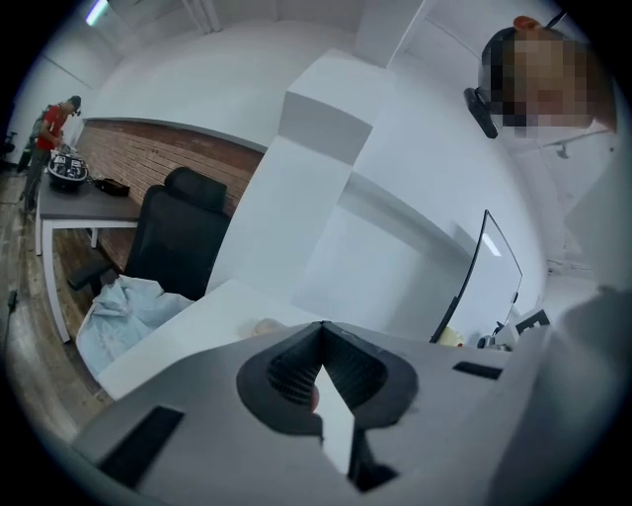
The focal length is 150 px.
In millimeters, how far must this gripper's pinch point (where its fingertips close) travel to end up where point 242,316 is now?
437

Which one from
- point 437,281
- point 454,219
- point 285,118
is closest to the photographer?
point 285,118

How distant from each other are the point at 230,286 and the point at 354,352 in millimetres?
628

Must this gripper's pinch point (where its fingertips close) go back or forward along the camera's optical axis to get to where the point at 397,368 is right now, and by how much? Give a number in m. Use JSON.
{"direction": "back", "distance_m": 0.063}

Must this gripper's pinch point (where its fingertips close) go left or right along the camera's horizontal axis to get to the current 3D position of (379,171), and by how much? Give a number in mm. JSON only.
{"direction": "right", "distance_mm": 305}

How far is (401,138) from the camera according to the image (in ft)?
2.214

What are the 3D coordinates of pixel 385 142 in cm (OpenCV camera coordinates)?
(36.6, -58.9, 66.8)

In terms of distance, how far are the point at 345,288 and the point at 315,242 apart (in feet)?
1.268

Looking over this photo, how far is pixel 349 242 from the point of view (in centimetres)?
85.5

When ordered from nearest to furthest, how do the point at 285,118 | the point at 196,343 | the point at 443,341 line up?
1. the point at 196,343
2. the point at 285,118
3. the point at 443,341

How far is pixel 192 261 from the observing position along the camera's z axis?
61.9cm

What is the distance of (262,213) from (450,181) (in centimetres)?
114.7

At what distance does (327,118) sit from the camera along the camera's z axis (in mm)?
500

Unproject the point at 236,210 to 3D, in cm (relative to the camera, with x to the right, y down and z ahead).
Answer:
(-37.1, -18.1, 61.5)

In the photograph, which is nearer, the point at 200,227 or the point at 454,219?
the point at 200,227

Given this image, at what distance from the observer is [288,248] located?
2.125 feet

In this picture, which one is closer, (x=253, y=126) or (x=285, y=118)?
(x=285, y=118)

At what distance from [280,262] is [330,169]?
479 millimetres

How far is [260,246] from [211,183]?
1.522 ft

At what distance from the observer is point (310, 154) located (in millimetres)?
619

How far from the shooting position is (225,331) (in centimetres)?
33.3

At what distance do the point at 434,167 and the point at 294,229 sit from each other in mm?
925

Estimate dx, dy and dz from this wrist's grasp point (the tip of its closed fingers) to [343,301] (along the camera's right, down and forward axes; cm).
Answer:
(14.5, 26.3, 77.7)

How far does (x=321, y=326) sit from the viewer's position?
0.100m

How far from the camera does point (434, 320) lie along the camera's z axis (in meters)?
0.989

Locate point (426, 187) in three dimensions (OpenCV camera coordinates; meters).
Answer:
(0.618, -0.366, 0.711)

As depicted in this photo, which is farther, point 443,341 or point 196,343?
point 443,341
